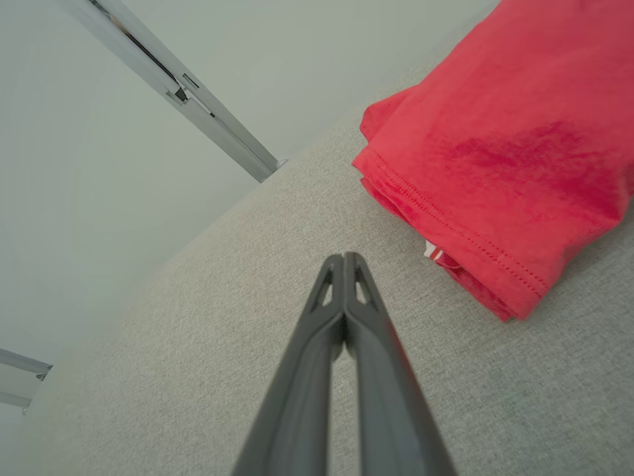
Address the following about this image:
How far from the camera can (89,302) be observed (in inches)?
37.63

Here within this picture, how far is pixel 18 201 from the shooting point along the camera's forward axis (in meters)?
0.74

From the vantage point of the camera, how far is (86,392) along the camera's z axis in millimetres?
423

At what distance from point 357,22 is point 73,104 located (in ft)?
1.88

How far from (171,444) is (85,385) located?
253 mm

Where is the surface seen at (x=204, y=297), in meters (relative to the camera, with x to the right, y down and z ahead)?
(-0.123, 0.065, 0.363)

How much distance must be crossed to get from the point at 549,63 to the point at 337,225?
185 millimetres

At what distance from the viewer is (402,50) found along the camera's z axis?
665 mm

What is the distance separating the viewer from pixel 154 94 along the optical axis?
65.1cm

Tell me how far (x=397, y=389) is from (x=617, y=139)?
0.510 ft

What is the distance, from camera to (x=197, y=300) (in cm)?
36.9

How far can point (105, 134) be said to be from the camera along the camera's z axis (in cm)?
68.1

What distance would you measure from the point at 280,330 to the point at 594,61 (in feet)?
0.85

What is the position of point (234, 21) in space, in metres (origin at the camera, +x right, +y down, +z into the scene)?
(-0.151, -0.397, 0.597)

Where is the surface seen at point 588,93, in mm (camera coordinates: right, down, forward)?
(132, -70, 149)

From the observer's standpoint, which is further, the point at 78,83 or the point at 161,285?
the point at 78,83

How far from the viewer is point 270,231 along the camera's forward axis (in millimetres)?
360

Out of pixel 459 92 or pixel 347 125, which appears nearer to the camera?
pixel 459 92

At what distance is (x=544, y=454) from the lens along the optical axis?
13.7 cm

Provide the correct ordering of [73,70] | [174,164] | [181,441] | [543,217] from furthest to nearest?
[174,164] → [73,70] → [181,441] → [543,217]

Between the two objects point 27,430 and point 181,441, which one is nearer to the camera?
point 181,441

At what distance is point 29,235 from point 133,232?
23.6cm

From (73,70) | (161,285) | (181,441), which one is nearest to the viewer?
(181,441)
